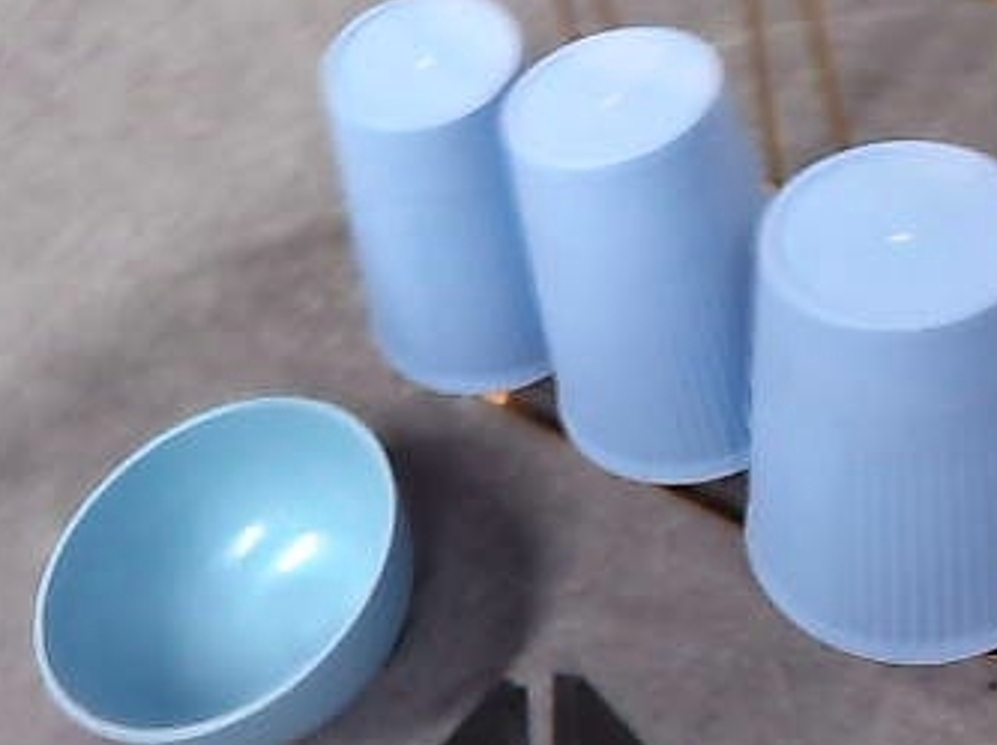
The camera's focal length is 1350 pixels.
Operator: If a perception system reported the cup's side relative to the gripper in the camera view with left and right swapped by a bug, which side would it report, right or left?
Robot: left
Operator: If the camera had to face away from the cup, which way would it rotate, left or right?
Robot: left
